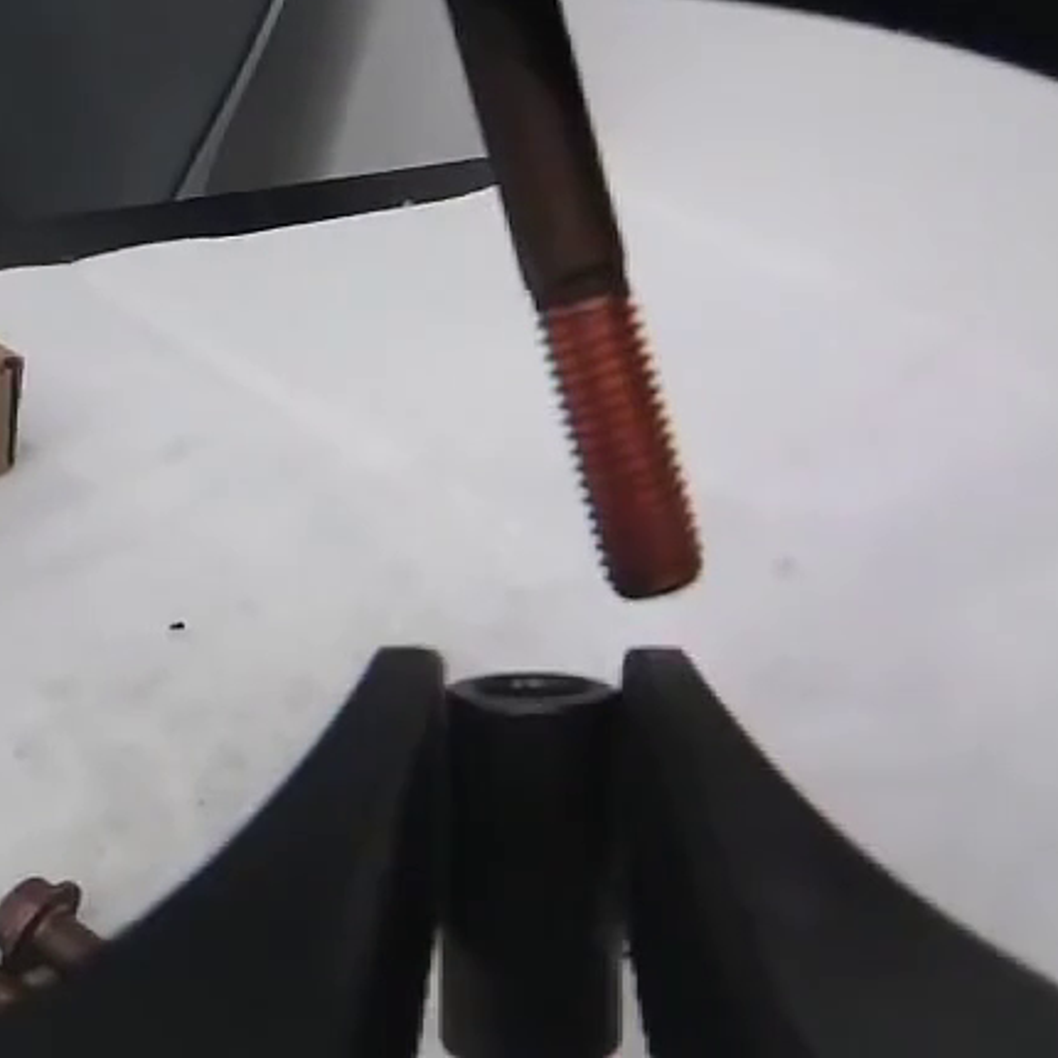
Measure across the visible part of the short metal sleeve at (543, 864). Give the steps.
Actual size ≈ 1.4 cm
Opposite edges: (449, 864), (613, 864)
Size in the image = 613 - 449 = 164 px
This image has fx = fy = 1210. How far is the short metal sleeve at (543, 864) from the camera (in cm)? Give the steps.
Distance = focal length · actual size / size in the image = 1210 · 1.4 / 164 = 10.3 cm
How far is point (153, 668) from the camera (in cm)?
33.7
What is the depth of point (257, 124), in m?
1.023
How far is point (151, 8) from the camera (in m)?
0.883
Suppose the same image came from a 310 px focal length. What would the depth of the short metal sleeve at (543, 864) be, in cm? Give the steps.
Distance = focal length · actual size / size in the image = 310 · 1.4 / 164 = 2.6 cm
